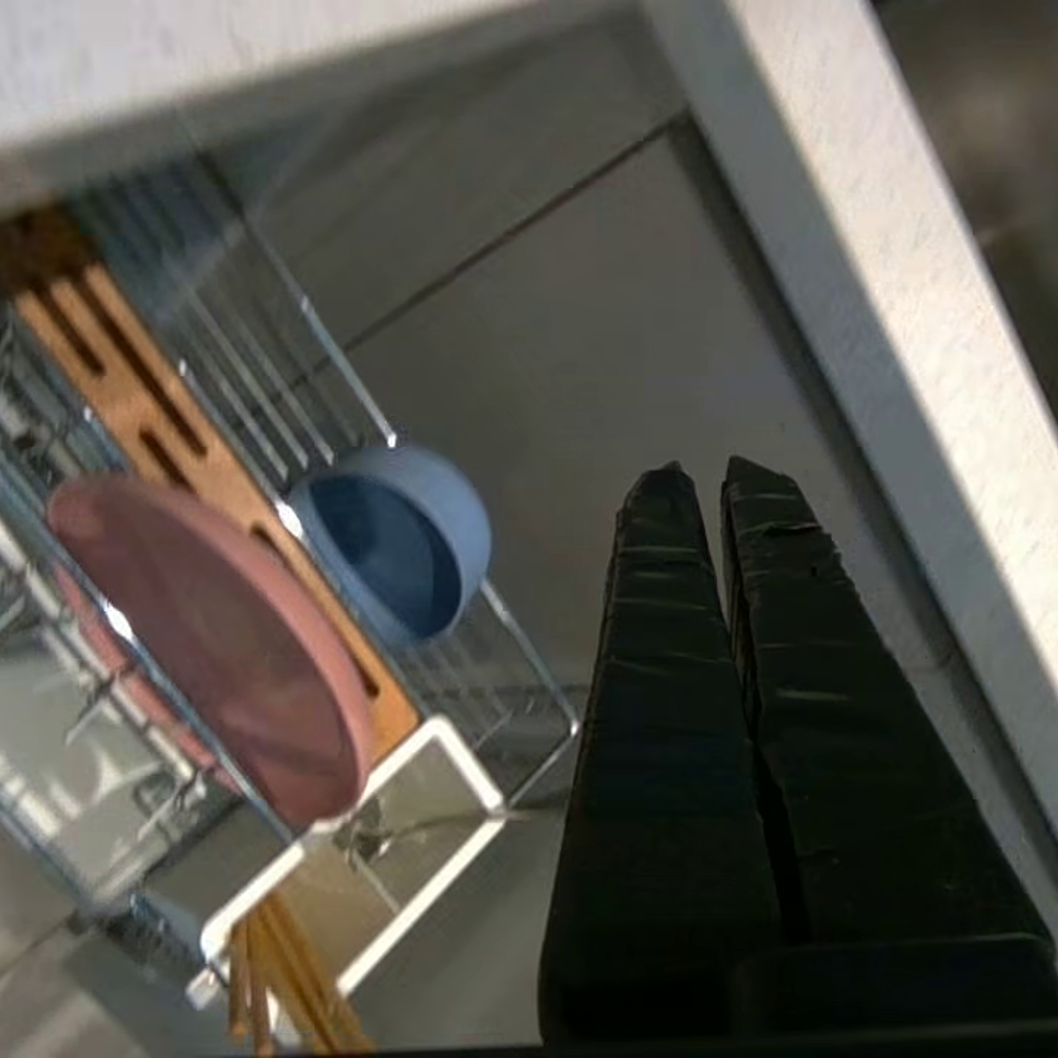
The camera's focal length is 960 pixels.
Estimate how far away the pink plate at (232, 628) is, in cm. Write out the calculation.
Physical size ≈ 17.5 cm
Endpoints: (111, 478), (362, 789)
Apparent size = sqrt((362 - 111)^2 + (789 - 478)^2) = 400 px
Distance = focal length * physical size / apparent size = 960 * 17.5 / 400 = 42.0 cm
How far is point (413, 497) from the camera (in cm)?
47.5
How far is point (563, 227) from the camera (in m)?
0.492
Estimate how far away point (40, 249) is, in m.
0.431
